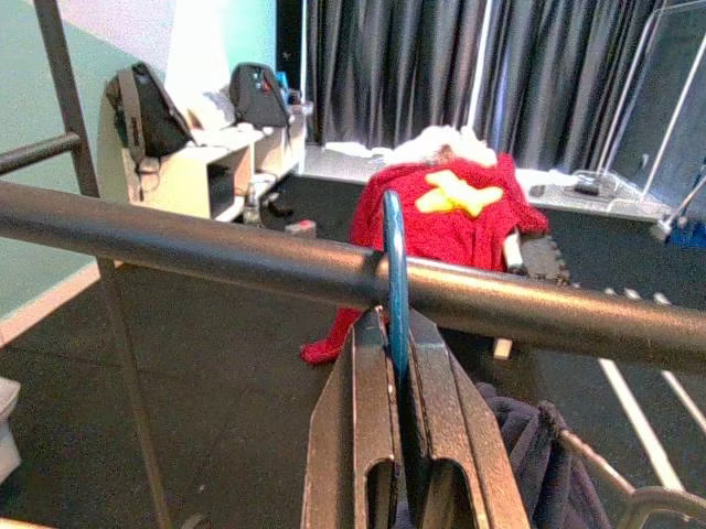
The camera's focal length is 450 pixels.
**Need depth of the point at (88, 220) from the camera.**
Depth: 136 mm.

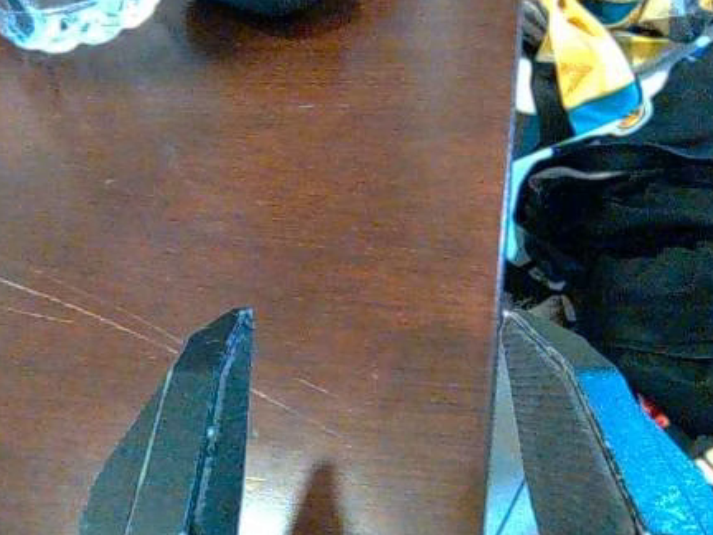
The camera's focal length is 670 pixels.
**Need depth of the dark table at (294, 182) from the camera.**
Depth: 197 mm.

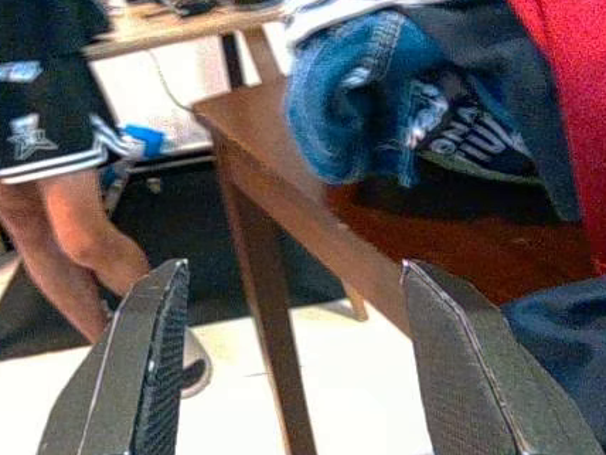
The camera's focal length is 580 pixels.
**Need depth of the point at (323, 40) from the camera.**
Depth: 294 mm.

